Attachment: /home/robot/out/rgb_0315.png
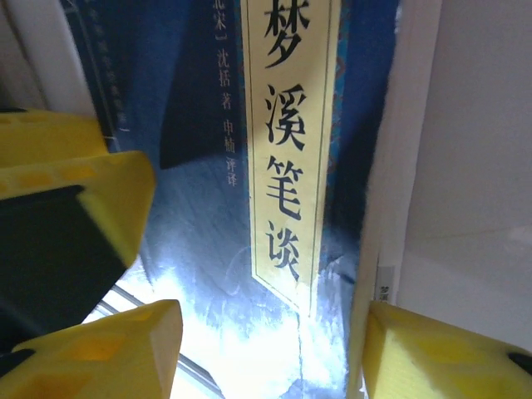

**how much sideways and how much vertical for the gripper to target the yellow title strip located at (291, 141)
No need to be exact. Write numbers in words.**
right by zero inches, up by two inches

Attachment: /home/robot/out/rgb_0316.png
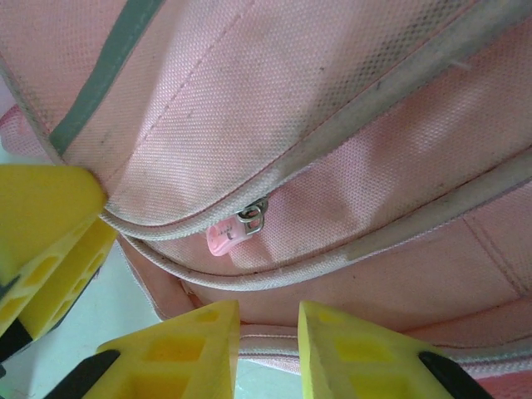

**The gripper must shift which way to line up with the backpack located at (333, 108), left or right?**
right

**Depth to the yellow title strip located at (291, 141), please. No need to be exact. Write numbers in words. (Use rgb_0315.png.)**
three inches

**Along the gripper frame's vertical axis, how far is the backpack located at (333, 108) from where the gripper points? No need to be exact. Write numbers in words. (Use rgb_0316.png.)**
up by two inches

